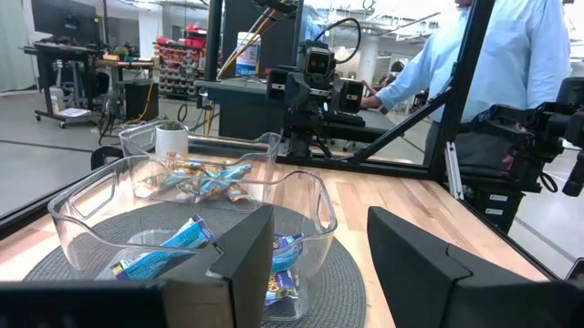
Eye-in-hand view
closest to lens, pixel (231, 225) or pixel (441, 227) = pixel (231, 225)
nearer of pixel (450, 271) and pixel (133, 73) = pixel (450, 271)
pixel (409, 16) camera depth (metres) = 2.593
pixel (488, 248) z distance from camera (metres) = 0.392
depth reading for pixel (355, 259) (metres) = 0.344
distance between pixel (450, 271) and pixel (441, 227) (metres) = 0.413
